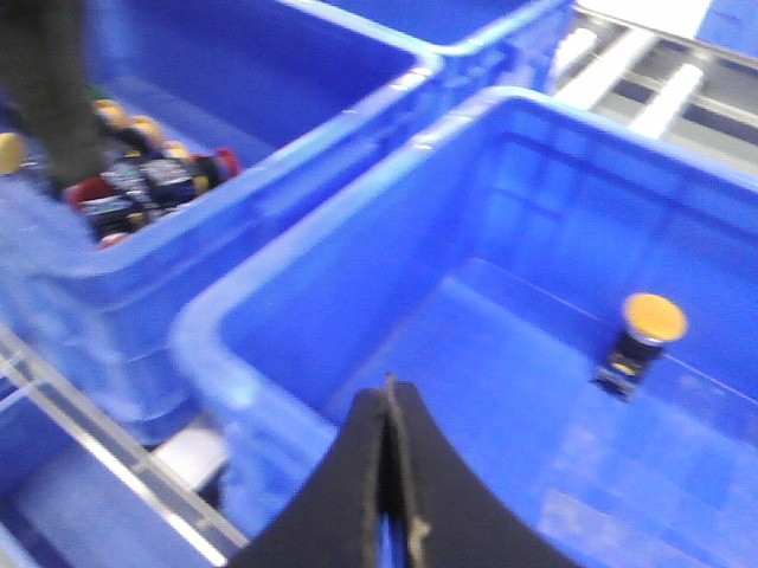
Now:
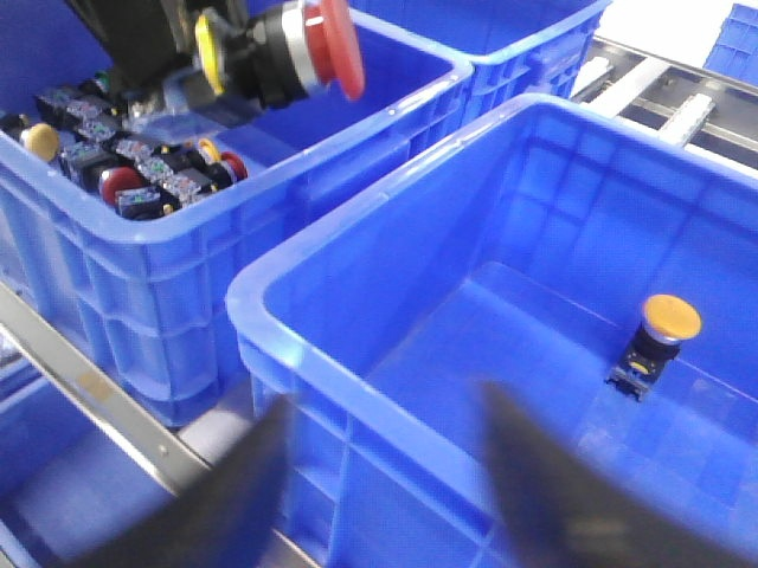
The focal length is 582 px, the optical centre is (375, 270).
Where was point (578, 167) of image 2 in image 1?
[554, 162]
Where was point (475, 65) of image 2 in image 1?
[444, 57]
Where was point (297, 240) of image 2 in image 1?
[253, 265]
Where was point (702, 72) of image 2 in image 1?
[692, 43]
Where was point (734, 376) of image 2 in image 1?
[721, 371]
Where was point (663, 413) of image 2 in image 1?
[649, 412]
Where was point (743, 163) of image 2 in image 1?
[736, 138]
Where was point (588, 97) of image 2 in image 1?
[574, 71]
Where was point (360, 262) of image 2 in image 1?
[325, 279]
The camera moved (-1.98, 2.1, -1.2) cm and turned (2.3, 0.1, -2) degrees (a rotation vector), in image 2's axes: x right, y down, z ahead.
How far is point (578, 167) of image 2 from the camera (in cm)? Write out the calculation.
Same point in image 1: (554, 162)
Lens distortion: small
Corrected for the turn = (554, 162) rotated by (-2.3, -0.1, 2) degrees = (555, 192)
Shift in y = 192 - 167 = 25 px
Pixels from centre = 192 - 270 = -78 px
Depth = (focal length * move down - pixels from centre * move ahead) / shift = (582 * 2.1 - (-78) * (-1.2)) / 25 = (1222.2 - 93.6) / 25 = 1128.6 / 25 = 45.1 cm
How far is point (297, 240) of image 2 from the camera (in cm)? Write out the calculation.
Same point in image 1: (253, 265)
Lens distortion: small
Corrected for the turn = (253, 265) rotated by (-2.3, -0.1, 2) degrees = (252, 284)
Shift in x = 252 - 297 = -45 px
Pixels from centre = 252 - 375 = -123 px
Depth = (focal length * move right - pixels from centre * move ahead) / shift = (582 * (-1.98) - (-123) * (-1.2)) / (-45) = (-1152.36 - 147.6) / (-45) = -1299.96 / (-45) = 28.9 cm
